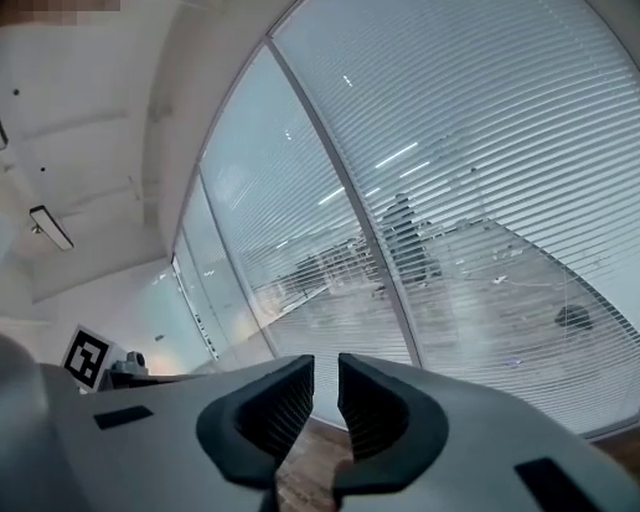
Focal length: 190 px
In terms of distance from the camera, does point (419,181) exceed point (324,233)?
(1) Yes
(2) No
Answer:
(2)
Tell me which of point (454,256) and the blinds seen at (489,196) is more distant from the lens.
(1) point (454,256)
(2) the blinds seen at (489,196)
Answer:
(1)
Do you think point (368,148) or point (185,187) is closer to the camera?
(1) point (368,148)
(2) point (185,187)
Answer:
(1)
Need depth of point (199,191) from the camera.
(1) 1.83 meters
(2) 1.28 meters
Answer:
(2)
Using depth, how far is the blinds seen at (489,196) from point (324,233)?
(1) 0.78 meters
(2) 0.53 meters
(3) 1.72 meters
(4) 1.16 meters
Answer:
(2)
